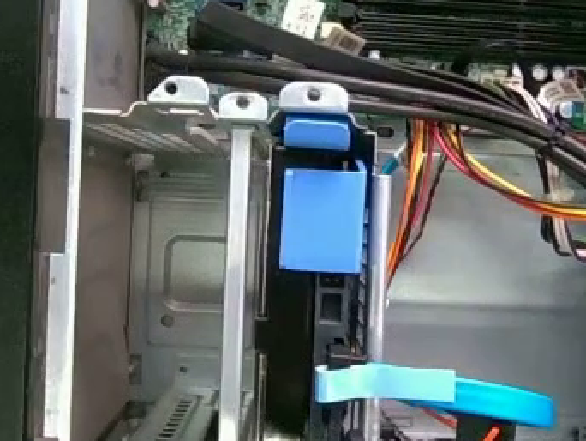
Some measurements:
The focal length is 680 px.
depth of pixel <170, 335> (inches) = 12.9
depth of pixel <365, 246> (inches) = 7.3
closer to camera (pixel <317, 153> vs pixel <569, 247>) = pixel <317, 153>
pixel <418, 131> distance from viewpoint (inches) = 10.1
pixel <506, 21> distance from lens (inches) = 12.0
